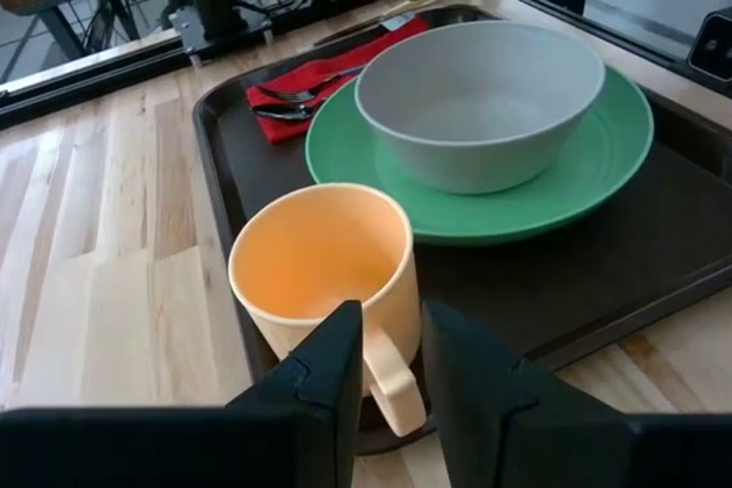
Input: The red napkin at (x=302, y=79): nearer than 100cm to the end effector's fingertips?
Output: yes
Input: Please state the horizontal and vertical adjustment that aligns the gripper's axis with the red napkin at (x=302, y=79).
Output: It's 7.5cm to the left and 6.6cm up.
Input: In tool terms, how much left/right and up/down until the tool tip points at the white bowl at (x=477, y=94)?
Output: Translate 9.5cm to the right and 5.1cm up.
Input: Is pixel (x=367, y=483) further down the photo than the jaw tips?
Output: Yes.
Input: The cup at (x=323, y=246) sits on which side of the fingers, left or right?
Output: Hmm, left.
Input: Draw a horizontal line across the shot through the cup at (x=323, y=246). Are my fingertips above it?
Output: No.
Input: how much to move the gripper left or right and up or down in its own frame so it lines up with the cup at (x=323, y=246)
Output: Move the gripper 3.1cm to the left and 2.9cm down.
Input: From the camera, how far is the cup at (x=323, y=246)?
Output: 25.1cm.
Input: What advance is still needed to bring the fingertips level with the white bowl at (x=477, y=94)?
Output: About 31.9cm along the axis.
